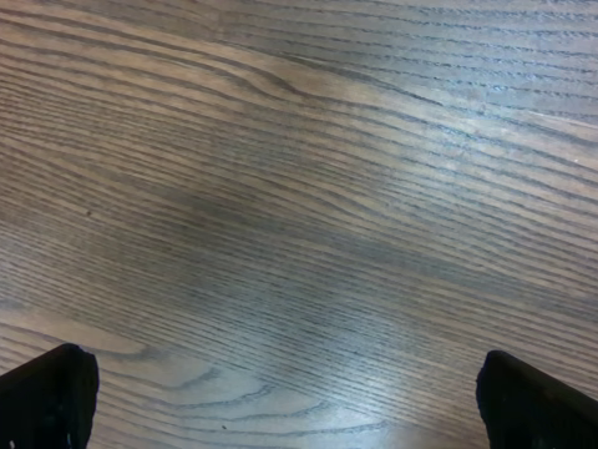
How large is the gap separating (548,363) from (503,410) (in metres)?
0.137

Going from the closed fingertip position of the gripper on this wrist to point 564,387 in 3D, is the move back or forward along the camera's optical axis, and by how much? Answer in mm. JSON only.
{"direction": "back", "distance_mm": 19}

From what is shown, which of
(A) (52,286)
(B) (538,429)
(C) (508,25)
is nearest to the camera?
(B) (538,429)

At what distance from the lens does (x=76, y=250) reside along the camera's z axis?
0.215m

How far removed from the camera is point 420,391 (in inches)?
8.17

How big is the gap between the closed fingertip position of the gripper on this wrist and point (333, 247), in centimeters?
10.8

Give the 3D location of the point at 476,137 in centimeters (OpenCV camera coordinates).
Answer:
(7.8, -3.8, 18.1)

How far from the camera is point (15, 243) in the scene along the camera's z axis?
0.718 ft

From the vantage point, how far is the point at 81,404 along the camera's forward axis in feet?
0.305

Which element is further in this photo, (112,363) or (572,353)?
(112,363)

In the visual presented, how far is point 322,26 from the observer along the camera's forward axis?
179 mm

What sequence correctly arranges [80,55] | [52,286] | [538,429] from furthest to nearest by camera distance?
[52,286] → [80,55] → [538,429]

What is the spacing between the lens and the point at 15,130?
20.5 centimetres

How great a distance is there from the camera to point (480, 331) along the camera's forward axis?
0.649 ft

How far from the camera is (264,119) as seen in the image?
190 millimetres

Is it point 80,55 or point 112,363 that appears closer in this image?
point 80,55

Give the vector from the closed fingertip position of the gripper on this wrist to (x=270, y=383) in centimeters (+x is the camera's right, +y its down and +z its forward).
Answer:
(-1.0, 5.1, 12.2)

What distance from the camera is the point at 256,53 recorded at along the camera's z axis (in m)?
0.184

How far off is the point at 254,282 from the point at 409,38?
0.134 metres

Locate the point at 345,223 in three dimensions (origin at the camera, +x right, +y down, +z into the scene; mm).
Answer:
(22, 0, 195)

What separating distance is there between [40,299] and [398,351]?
199 millimetres

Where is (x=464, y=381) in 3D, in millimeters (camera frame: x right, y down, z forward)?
(82, 78, 204)

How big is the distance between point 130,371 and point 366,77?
0.200m

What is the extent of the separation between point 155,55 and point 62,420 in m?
0.163

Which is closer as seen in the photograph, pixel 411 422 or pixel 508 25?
pixel 508 25

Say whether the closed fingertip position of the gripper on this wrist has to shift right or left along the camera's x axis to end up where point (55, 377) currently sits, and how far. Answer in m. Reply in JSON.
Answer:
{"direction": "left", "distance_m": 0.046}
